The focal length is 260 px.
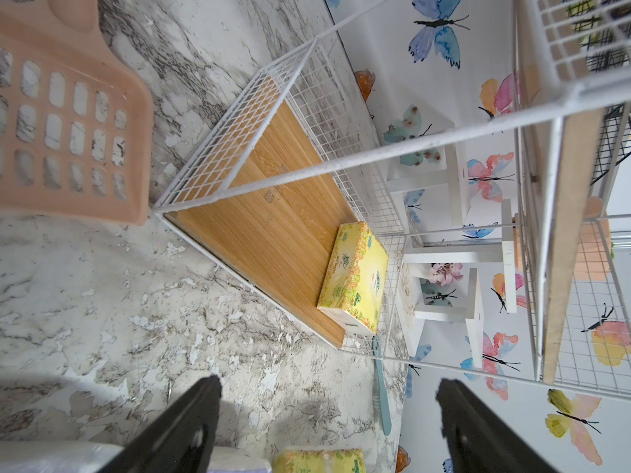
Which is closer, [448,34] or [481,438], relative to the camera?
[481,438]

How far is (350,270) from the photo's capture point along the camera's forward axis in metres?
0.335

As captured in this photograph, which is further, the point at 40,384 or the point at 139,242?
the point at 139,242

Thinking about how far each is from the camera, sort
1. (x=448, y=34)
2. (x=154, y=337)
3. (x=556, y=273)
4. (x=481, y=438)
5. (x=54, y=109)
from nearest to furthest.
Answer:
(x=481, y=438), (x=556, y=273), (x=54, y=109), (x=154, y=337), (x=448, y=34)

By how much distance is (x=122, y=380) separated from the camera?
0.187 metres

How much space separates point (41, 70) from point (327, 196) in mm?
281

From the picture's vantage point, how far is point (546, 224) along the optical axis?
115 millimetres

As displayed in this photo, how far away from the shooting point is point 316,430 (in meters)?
0.350

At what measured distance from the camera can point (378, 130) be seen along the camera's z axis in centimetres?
60.1

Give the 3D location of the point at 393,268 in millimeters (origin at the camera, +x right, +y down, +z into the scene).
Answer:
(174, 66, 577)

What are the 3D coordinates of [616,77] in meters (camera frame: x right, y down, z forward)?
(0.077, -0.038, 0.065)

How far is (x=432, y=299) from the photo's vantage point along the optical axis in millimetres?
775

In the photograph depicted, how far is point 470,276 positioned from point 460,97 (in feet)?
1.187

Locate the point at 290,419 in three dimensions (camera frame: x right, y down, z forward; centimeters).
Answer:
(-2.9, 20.2, 31.2)

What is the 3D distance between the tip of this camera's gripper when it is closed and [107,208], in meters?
0.169

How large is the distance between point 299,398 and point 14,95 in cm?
34.5

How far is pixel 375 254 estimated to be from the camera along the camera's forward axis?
37.2 cm

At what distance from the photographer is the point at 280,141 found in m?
0.305

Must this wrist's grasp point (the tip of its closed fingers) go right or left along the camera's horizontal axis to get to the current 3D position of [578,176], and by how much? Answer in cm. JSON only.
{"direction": "right", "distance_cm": 9.1}

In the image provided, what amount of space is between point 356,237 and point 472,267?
427 millimetres

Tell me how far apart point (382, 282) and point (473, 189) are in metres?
0.432

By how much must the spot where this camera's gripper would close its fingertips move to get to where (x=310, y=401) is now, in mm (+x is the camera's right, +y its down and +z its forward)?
(-11, 150, 249)

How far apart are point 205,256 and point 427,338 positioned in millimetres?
687

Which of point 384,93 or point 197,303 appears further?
point 384,93

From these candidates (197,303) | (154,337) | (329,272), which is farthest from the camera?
(329,272)

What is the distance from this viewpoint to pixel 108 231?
0.612 feet

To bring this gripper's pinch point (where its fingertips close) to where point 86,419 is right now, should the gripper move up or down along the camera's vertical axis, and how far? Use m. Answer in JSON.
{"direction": "down", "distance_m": 0.055}
